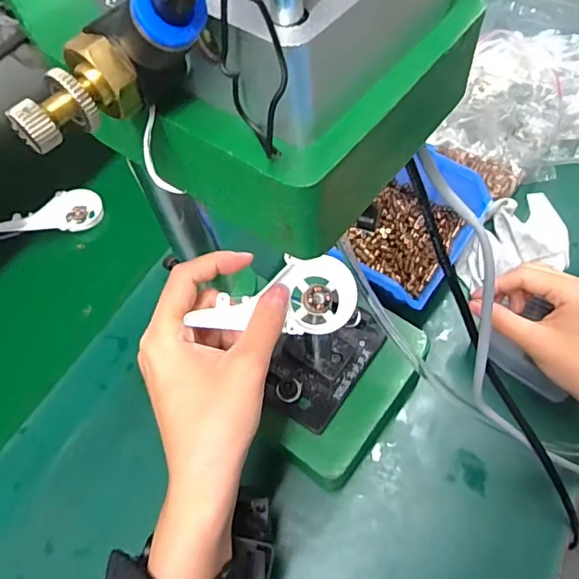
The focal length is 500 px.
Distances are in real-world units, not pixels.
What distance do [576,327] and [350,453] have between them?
0.169 meters

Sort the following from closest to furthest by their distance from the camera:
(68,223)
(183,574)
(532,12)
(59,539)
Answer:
(183,574), (59,539), (68,223), (532,12)

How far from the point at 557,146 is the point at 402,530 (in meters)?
0.403

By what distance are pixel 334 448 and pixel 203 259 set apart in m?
0.157

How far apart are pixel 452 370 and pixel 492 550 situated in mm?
128

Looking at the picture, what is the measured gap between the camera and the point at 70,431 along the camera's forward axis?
1.295ft

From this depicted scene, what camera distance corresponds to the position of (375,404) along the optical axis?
347 millimetres

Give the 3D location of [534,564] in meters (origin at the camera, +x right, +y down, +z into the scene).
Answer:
(0.159, 0.178, 0.320)

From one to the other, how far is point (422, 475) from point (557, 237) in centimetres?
24.2

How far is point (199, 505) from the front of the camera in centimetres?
23.6

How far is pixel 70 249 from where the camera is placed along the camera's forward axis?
51.0cm

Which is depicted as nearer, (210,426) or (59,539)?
(210,426)

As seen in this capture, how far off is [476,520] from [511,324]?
0.446 ft

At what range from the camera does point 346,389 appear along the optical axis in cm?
34.3

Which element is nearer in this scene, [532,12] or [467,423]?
[467,423]

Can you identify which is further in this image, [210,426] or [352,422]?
[352,422]

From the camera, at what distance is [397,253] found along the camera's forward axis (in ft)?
1.385

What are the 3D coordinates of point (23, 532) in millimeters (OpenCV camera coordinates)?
(-186, 171, 369)

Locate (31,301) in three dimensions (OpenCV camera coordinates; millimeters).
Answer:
(-251, 11, 508)

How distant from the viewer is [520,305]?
0.361m

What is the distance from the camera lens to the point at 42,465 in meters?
0.389

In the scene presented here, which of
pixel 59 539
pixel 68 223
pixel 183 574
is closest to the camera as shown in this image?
pixel 183 574

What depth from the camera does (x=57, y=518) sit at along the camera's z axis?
0.371 meters
